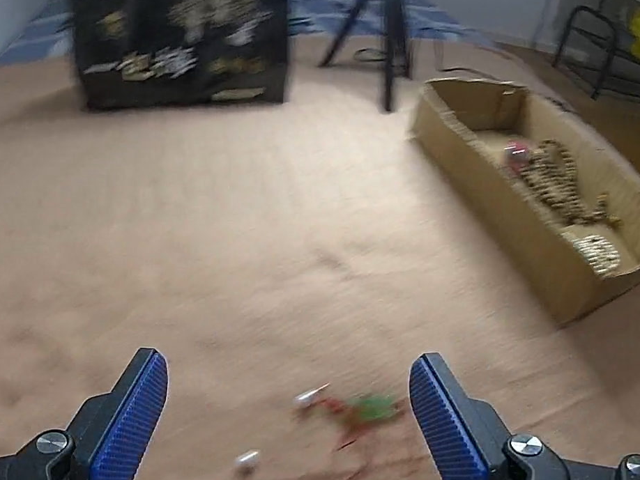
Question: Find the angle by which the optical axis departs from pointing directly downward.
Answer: 44 deg.

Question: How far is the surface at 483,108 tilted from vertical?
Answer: 9 deg.

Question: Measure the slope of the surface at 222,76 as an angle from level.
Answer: 78 deg.

